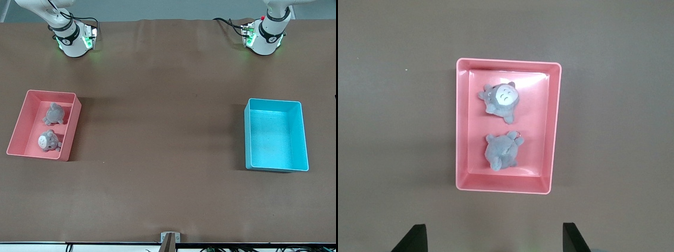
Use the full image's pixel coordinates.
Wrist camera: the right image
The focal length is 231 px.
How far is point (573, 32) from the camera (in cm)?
59.9
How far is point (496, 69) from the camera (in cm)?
62.1
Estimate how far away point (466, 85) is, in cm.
61.1
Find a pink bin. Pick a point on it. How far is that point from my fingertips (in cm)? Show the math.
Where the fingertips would meet: pixel (494, 227), depth ≈ 16.4 cm
Pink bin: pixel (464, 125), depth ≈ 61.1 cm
Ahead = object depth - fingertip depth = 61.1 - 16.4 = 44.7 cm
Right of the fingertips ≈ -11.2 cm
Down from the fingertips ≈ -10.9 cm
Straight-line distance = √(ahead² + right² + down²) = √(44.7² + (-11.2)² + (-10.9)²) = 47.4 cm
